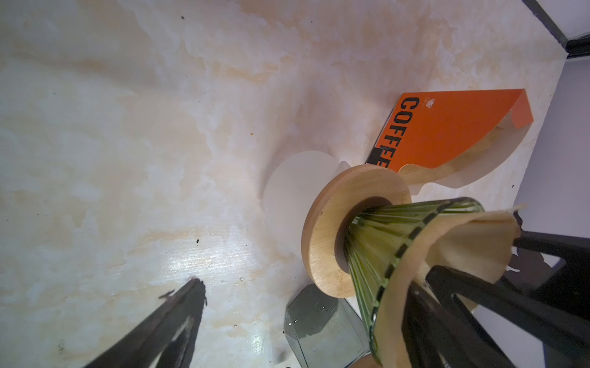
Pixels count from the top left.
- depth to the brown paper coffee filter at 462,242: 12.7 cm
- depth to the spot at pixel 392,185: 15.5 cm
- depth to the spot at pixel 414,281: 8.8 cm
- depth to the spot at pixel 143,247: 18.0 cm
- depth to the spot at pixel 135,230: 17.4 cm
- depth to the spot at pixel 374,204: 15.1 cm
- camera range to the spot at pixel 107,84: 14.5 cm
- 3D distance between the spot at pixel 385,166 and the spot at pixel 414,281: 17.8 cm
